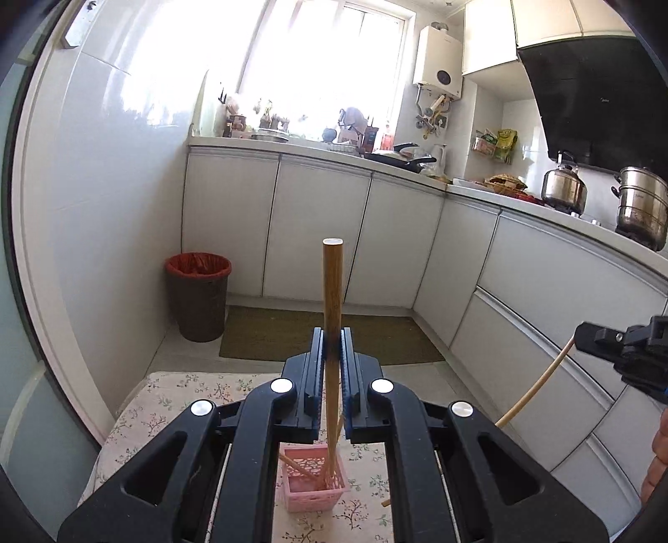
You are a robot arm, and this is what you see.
How far away from the viewer does pixel x=398, y=244 sit? Use millimeters.
~1213 mm

How far away from the viewer does pixel x=440, y=306 sit? Use millimeters.
~1150 mm

How far away from the viewer does pixel x=293, y=419 sit? Use millimeters.
~69 mm

